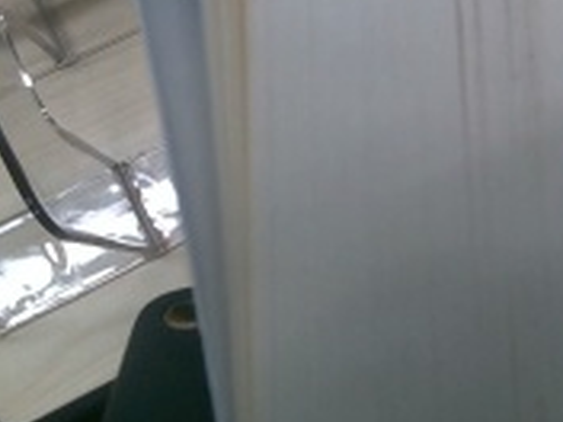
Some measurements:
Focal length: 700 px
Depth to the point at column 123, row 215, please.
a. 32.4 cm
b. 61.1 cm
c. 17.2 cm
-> a.
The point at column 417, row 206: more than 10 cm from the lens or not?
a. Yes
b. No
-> b.
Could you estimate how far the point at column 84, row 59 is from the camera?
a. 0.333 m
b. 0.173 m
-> a.
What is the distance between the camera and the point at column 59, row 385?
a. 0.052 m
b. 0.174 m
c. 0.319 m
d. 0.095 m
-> c.
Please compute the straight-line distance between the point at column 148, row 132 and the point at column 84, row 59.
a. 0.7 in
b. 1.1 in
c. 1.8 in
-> c.
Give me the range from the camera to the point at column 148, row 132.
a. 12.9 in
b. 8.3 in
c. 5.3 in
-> a.
